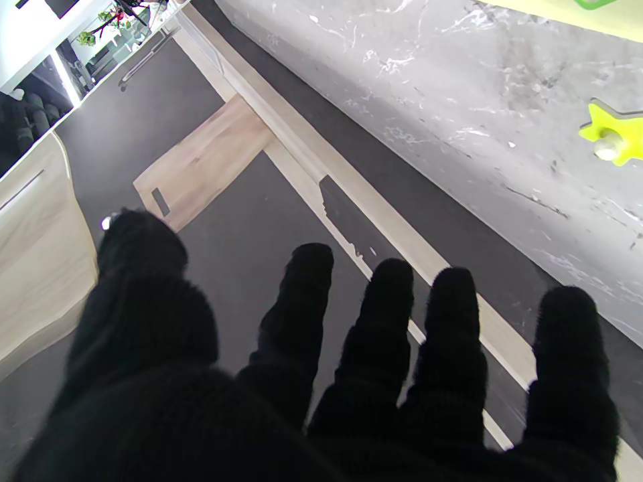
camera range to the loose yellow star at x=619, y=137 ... 0.183 metres.
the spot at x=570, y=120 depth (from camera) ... 0.200 metres.
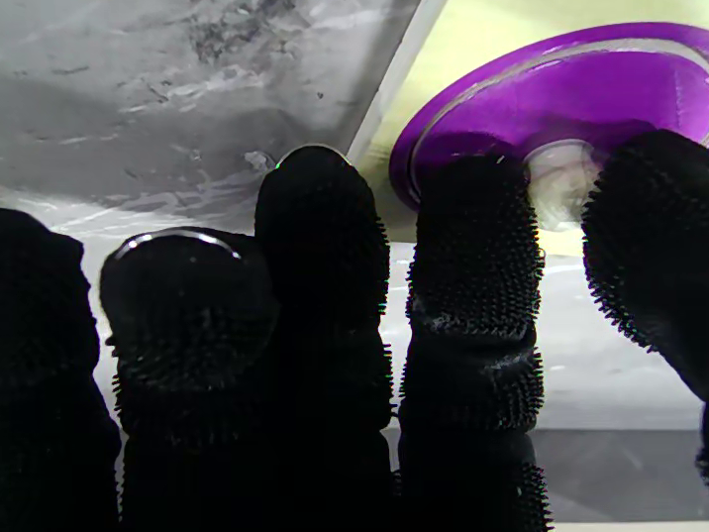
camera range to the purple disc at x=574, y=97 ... 0.077 metres.
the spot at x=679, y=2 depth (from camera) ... 0.064 metres.
